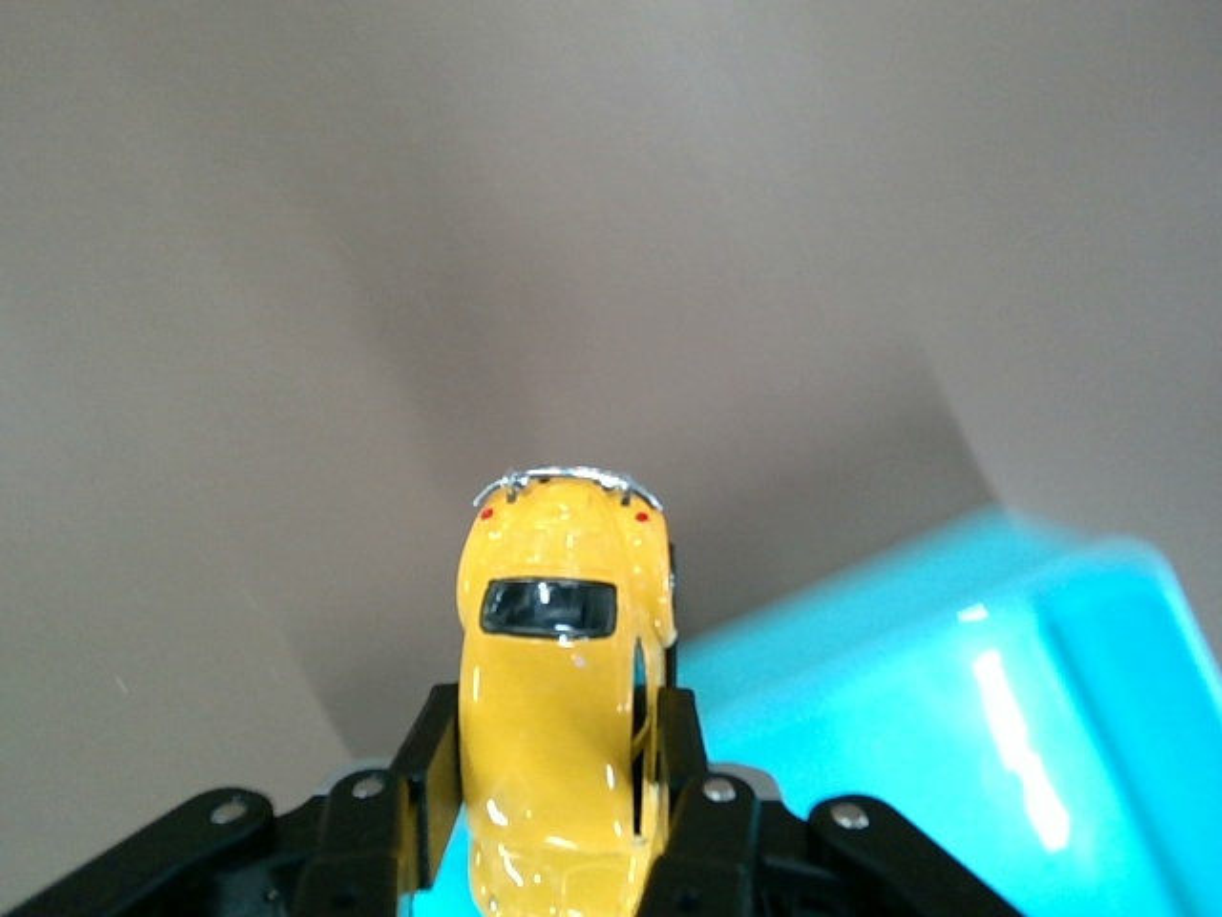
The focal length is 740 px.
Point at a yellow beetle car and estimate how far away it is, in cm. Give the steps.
Position in the image: (566, 583)
Opposite edges: (461, 692), (655, 692)
Size in pixels = 655 - 461 = 194 px
True size ≈ 3.7 cm
Depth = focal length × true size / size in pixels = 740 × 3.7 / 194 = 14.1 cm
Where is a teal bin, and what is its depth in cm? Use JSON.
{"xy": [1007, 679], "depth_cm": 32.8}
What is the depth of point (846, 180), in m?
0.303
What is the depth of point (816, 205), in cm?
30.6
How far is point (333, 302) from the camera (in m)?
0.337
